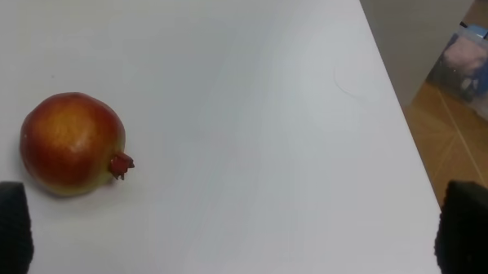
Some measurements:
The range from the camera to the red pomegranate is 13 inches.
The left/right displacement of the red pomegranate relative to the tool tip is 4 inches to the left.
